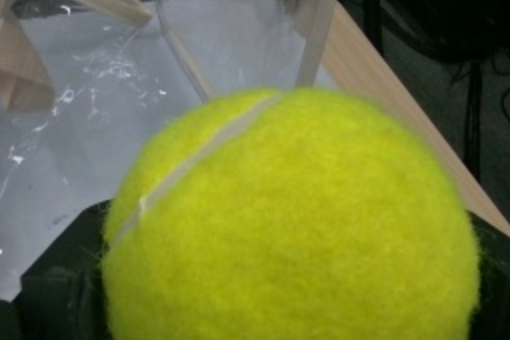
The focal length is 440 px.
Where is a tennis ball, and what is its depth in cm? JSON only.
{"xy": [289, 267], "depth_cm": 6.0}
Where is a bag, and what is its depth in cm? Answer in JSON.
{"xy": [31, 95], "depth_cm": 26.6}
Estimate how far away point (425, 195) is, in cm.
6.6
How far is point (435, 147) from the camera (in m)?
0.44
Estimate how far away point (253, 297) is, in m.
0.06
